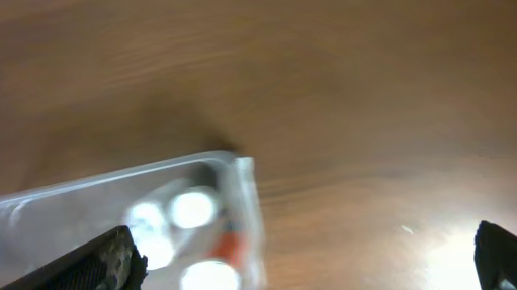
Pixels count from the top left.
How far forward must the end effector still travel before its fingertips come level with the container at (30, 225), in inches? 9.0 inches.
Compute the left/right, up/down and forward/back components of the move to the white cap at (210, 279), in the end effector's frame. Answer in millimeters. Left by 59 millimeters, then down by 127 millimeters, then forward by 96 millimeters.
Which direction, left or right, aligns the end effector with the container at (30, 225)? Left.
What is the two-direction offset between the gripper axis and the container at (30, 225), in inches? Left by 12.4 inches, then down by 7.8 inches.
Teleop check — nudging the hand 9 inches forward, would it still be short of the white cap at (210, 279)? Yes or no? No.
